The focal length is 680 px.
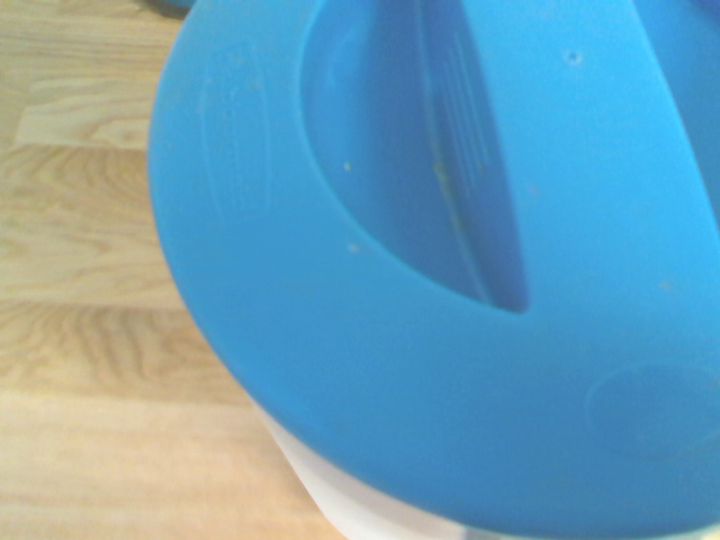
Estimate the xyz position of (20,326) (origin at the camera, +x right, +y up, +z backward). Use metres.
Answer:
(-0.168, -0.031, -0.339)

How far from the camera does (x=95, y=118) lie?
1.282 ft

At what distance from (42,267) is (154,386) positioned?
0.089 metres

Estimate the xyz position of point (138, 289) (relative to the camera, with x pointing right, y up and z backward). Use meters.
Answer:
(-0.113, -0.013, -0.349)

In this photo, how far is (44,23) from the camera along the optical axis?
0.424 m

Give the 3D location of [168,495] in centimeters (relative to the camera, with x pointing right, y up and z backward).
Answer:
(-8.7, -10.5, -31.1)

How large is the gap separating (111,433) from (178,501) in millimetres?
45

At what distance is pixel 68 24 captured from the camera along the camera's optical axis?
0.423 m

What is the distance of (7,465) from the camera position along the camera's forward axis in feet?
1.028

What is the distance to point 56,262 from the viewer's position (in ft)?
1.160

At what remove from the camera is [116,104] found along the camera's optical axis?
39.6 centimetres

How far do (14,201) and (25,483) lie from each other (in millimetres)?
147

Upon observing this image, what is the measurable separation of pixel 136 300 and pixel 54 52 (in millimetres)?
175

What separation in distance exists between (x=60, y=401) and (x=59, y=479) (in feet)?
0.119

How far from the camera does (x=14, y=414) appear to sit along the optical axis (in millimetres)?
322

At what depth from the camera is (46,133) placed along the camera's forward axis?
386 mm

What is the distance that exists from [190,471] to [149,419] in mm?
32

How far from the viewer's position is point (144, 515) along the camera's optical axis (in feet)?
1.007
